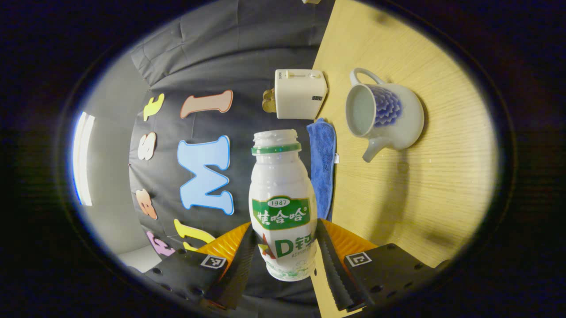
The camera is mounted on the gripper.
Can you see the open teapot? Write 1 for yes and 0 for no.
1
